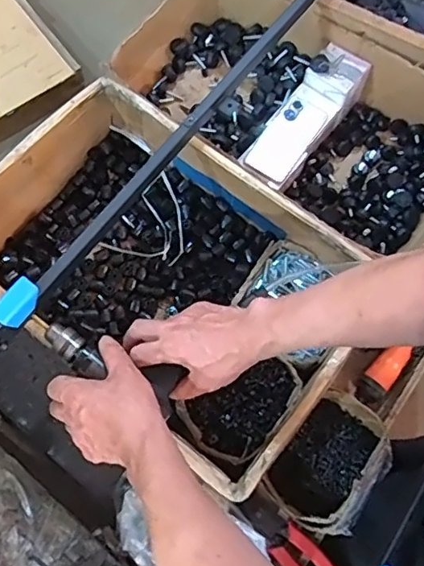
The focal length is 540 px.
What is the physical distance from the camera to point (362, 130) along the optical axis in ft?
3.125

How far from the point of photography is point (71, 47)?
1.796 metres

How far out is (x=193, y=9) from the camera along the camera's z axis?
3.157 ft

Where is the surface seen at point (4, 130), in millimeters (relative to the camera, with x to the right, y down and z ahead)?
(-658, -489, 1666)

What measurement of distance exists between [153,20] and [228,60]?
162 mm

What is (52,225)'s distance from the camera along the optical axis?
865 mm

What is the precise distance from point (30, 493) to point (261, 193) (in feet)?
1.525

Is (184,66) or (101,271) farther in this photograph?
(184,66)

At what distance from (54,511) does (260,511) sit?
0.988ft

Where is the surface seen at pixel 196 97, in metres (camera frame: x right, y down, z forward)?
(-0.029, -0.354, 0.988)

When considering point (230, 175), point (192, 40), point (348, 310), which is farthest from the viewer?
point (192, 40)

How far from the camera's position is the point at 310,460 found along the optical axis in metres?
0.800

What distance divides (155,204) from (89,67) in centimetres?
108.9

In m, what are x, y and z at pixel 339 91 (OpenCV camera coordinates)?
(0.216, -0.326, 0.885)

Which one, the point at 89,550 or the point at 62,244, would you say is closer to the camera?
the point at 89,550

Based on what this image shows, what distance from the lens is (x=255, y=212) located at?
83.0 centimetres

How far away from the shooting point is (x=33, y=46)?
1.703 meters

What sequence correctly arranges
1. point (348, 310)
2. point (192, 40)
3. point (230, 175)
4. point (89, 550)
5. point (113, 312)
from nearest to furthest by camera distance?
point (348, 310), point (89, 550), point (230, 175), point (113, 312), point (192, 40)

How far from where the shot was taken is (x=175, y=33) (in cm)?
96.8

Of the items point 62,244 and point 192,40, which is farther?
point 192,40

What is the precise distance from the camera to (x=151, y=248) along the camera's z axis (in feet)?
2.852

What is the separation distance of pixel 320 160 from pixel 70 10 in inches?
56.01

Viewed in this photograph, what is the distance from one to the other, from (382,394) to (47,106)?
4.578ft
